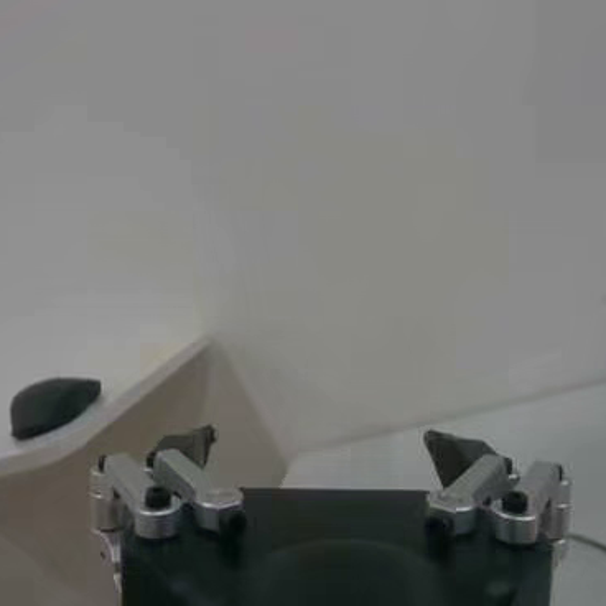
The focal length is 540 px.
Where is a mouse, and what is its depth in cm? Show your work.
Position in the image: (46, 404)
Edges: (11, 420), (99, 382)
Span in the image = sqrt((99 - 11)^2 + (420 - 382)^2) = 96 px
Physical span: about 8.9 cm
Depth = focal length * physical span / span in the image = 540 * 8.9 / 96 = 50.1 cm
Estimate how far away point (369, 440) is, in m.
0.73
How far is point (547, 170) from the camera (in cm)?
62.7
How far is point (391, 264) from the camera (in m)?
0.69
